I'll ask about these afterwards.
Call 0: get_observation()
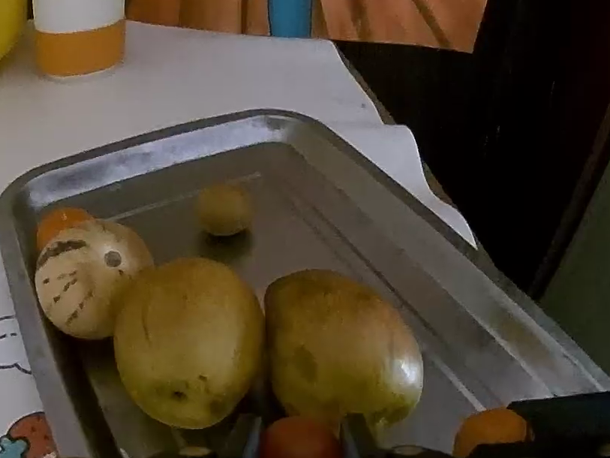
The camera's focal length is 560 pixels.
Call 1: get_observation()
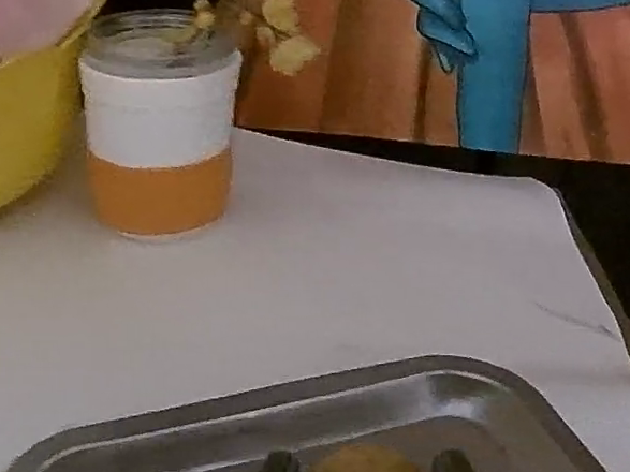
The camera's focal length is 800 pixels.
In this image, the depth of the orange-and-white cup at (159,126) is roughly 37.3 centimetres.
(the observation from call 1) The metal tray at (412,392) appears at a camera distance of 30.7 centimetres.
